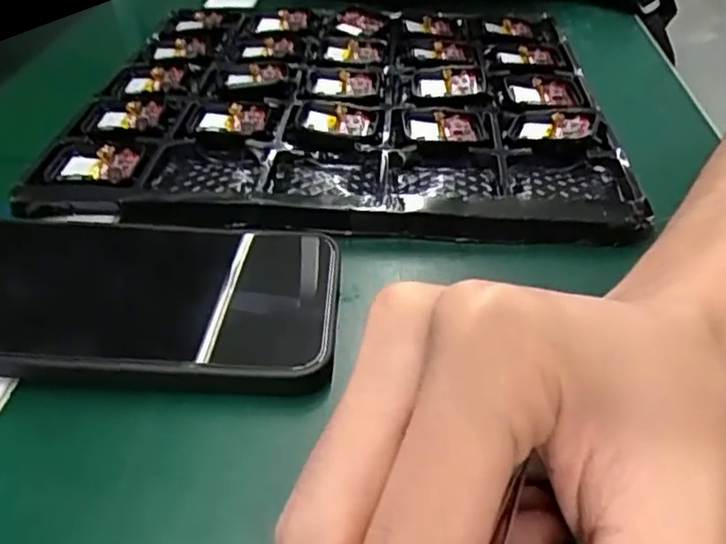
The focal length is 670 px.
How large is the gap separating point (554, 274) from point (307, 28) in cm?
27.6

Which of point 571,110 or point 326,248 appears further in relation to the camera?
point 571,110

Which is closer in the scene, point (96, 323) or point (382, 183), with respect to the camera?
point (96, 323)

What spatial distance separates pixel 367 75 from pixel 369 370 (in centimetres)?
29.1

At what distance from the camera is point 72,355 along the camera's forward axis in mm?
222

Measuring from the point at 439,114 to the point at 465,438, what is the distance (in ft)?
0.881

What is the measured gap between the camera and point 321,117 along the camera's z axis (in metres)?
0.360

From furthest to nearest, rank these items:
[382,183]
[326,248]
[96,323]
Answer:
[382,183]
[326,248]
[96,323]

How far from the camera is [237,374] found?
22.1 cm

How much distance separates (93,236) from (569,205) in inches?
7.87

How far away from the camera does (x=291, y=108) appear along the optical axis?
1.214 ft

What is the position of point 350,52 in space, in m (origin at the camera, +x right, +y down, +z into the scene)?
(-0.008, -0.145, 0.438)

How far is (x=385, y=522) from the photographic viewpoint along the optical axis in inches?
4.83

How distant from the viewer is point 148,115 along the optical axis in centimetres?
36.7

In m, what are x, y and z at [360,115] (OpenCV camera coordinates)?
(-0.002, -0.086, 0.366)

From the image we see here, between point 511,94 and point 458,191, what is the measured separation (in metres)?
0.107

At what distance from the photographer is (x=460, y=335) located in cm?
12.7

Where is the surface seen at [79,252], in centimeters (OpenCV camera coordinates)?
(-11.1, -0.8, 26.0)

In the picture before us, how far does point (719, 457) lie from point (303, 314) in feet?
0.617

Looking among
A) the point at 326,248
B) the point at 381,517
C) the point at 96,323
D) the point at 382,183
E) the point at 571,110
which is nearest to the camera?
the point at 381,517

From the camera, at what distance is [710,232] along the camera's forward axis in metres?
0.218

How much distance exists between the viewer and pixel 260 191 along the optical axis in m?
0.299

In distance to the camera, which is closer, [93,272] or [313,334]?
[93,272]
